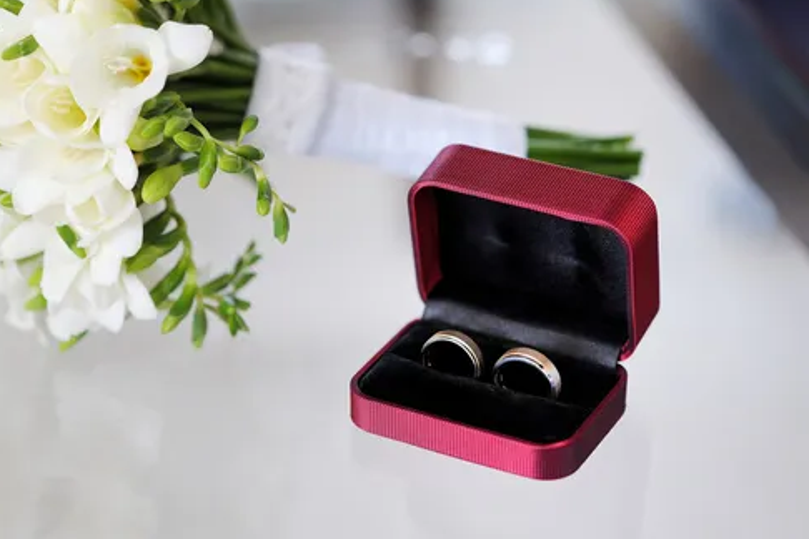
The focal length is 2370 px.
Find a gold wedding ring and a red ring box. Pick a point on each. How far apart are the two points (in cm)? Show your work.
Gold wedding ring: pixel (453, 355), depth ≈ 78.9 cm
Red ring box: pixel (515, 298), depth ≈ 80.9 cm
Offset in the image plane ≈ 2.9 cm
Depth offset = 80.9 − 78.9 = 2.0 cm
Straight-line distance = √(offset in the image plane² + depth offset²) = √(2.9² + 2.0²) = 3.5 cm
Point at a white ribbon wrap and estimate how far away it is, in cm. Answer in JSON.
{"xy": [362, 118], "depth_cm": 87.2}
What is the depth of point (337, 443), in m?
0.798
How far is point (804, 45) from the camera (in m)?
0.892
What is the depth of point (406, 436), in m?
0.767
